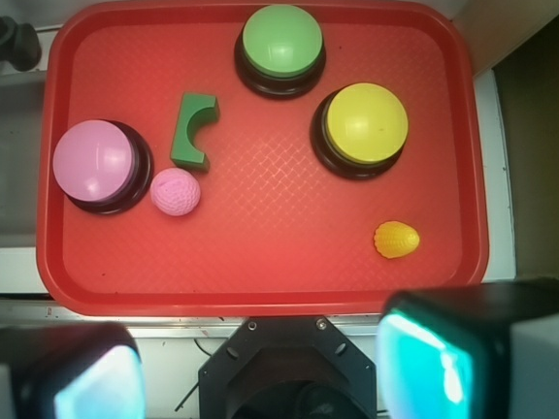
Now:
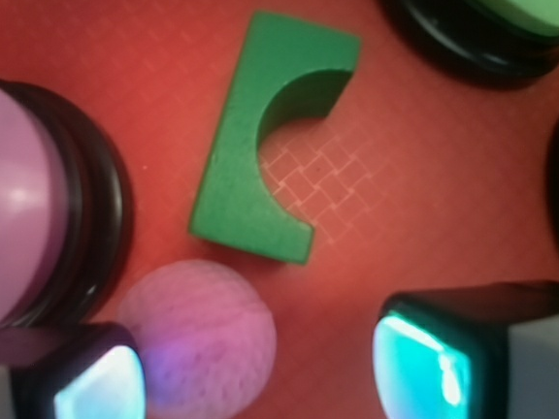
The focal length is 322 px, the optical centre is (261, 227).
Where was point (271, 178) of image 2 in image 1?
[200, 144]
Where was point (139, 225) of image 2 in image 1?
[155, 165]
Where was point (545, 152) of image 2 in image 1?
[311, 122]
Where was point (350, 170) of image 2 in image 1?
[228, 138]
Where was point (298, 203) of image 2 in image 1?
[210, 152]
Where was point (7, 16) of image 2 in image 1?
[94, 93]
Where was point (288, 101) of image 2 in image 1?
[198, 118]
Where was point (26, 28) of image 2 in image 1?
[104, 98]
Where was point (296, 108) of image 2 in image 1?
[204, 119]
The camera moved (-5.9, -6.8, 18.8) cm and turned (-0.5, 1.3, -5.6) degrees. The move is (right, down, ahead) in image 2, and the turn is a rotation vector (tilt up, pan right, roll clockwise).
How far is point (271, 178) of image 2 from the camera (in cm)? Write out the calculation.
Same point in image 1: (200, 144)
Lens distortion: small
Corrected for the turn = (200, 144) rotated by (0.5, -1.3, 5.6) degrees = (201, 135)
Shift in x = 201 − 271 = -70 px
Pixels from centre = 201 − 261 = -60 px
Depth = (focal length × move right − pixels from centre × move ahead) / shift = (322 × (-5.9) − (-60) × 18.8) / (-70) = (-1899.8 − (-1128)) / (-70) = -771.8 / (-70) = 11.0 cm
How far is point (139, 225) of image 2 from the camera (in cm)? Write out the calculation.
Same point in image 1: (155, 165)
Lens distortion: small
Corrected for the turn = (155, 165) rotated by (0.5, -1.3, 5.6) degrees = (153, 151)
Shift in y = 151 − 225 = -74 px
Pixels from centre = 151 − 227 = -76 px
Depth = (focal length × move down − pixels from centre × move ahead) / shift = (322 × (-6.8) − (-76) × 18.8) / (-74) = (-2189.6 − (-1428.8)) / (-74) = -760.8 / (-74) = 10.3 cm
